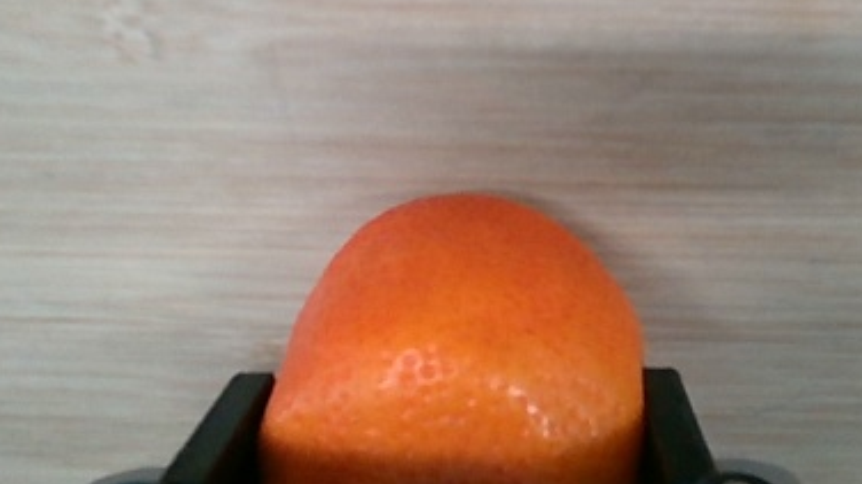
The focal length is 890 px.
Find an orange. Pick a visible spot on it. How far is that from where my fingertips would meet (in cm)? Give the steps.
Where the fingertips would meet: at (457, 449), depth ≈ 16.4 cm
Orange: at (455, 443), depth ≈ 12.5 cm
Forward = object depth - fingertip depth = 12.5 - 16.4 = -3.9 cm
Right of the fingertips ≈ 0.2 cm
Down from the fingertips ≈ -1.6 cm
Total distance = √(forward² + right² + down²) = √((-3.9)² + 0.2² + (-1.6)²) = 4.2 cm
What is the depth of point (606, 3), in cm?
16.5
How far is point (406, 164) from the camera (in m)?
0.17
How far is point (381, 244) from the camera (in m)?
0.15
